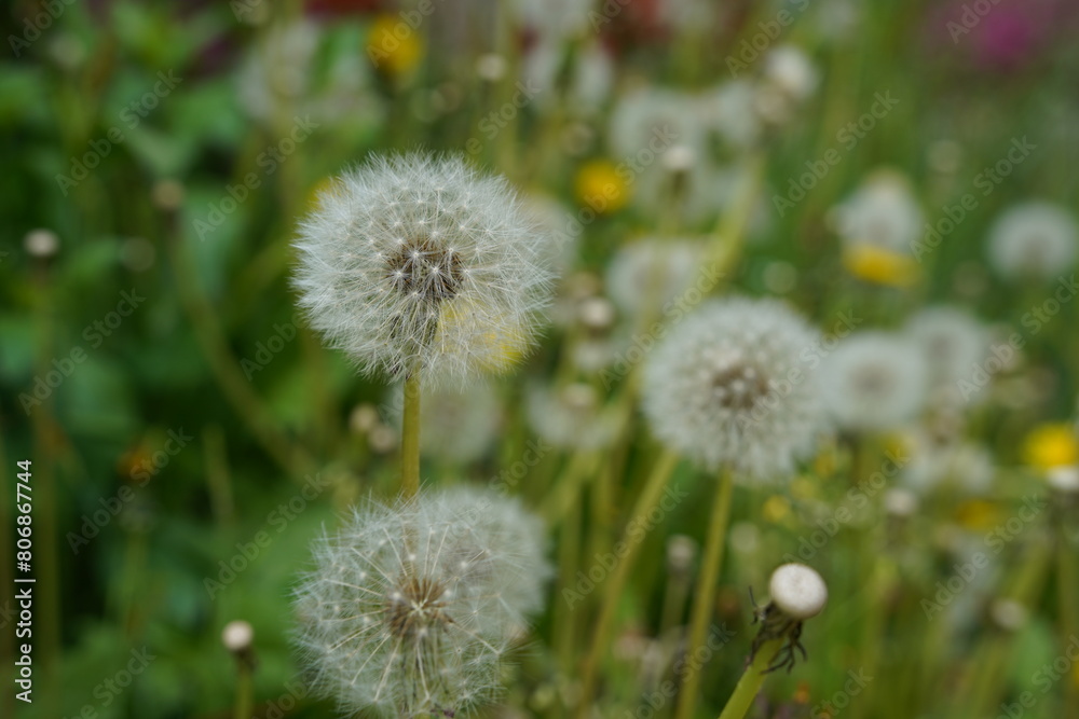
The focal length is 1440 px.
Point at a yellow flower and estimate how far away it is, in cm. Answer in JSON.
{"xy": [879, 265], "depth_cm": 58.1}
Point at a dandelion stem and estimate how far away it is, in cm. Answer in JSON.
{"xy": [410, 437], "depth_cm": 26.5}
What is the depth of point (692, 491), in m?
0.51
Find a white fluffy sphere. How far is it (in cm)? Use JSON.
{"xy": [422, 268], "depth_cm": 27.0}
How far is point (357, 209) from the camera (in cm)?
28.0
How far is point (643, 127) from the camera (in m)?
0.64
